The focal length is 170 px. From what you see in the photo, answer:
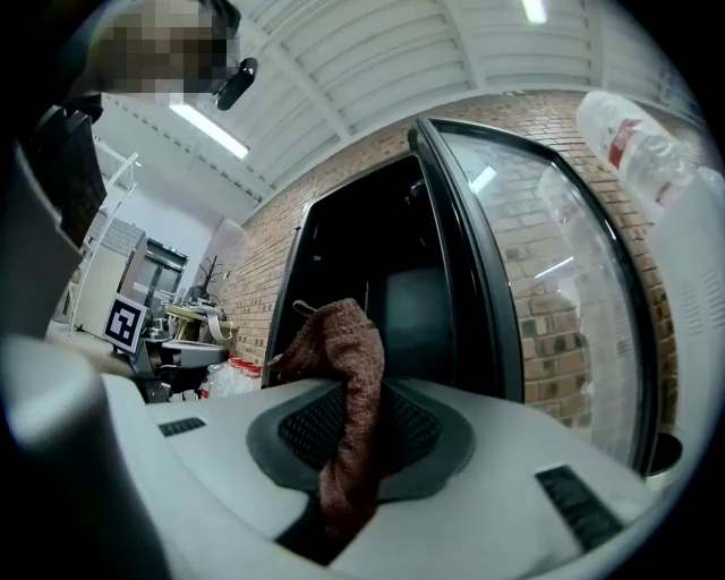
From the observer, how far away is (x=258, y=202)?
256.7 cm

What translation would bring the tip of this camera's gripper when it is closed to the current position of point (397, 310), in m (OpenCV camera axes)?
(0.112, 0.026, 0.443)

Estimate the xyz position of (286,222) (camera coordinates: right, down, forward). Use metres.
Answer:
(-0.719, -0.588, 1.435)

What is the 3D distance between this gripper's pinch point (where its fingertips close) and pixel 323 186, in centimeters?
152.9

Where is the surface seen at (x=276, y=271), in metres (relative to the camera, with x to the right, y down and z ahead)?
(-0.651, -0.116, 1.191)

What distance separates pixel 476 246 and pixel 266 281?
1.399 metres

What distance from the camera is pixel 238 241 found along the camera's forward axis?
2247mm

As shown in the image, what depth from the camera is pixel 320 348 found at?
101mm

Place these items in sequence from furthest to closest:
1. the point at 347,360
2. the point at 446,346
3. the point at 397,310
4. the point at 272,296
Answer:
1. the point at 272,296
2. the point at 397,310
3. the point at 446,346
4. the point at 347,360

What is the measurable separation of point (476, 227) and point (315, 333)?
15.0 cm

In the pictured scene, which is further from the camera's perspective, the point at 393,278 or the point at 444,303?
the point at 393,278

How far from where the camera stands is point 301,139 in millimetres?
1670

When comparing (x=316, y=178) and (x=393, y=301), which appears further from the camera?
(x=316, y=178)

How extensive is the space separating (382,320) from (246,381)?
26.80 inches

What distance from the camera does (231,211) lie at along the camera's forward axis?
229.1 cm

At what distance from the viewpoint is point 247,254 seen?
1.757 metres

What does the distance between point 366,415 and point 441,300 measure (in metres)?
0.458

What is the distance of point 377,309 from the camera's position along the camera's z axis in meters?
0.587

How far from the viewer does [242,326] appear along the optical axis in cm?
122.5

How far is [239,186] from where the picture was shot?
226.2 cm

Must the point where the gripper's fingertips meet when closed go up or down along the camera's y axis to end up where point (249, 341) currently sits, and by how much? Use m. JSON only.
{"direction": "down", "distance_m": 0.349}

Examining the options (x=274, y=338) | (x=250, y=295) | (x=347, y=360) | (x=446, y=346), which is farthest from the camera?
(x=250, y=295)

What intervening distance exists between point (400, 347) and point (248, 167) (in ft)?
10.019

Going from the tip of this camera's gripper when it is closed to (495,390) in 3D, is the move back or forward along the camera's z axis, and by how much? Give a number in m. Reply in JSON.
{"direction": "back", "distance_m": 0.023}

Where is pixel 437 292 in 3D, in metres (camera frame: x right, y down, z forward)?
(0.223, 0.018, 0.499)

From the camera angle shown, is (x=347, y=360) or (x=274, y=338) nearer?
(x=347, y=360)

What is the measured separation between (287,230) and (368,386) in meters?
1.519
